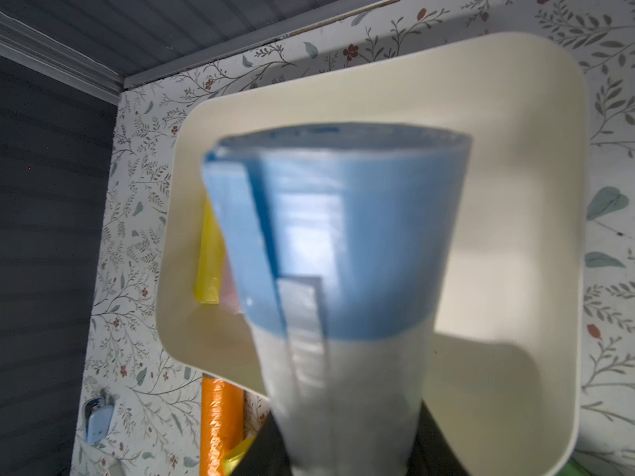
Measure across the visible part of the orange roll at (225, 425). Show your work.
Real size ≈ 4.3 cm
Opposite edges: (201, 424), (242, 426)
Size in the image = √((242 − 201)² + (426 − 424)²) = 41 px
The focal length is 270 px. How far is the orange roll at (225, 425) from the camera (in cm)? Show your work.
Depth = focal length × real size / size in the image = 270 × 4.3 / 41 = 28.3 cm
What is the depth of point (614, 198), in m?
0.197
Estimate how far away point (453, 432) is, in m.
0.188
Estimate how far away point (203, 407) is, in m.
0.299
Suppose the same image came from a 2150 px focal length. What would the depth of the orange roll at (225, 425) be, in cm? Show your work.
Depth = focal length × real size / size in the image = 2150 × 4.3 / 41 = 225.5 cm
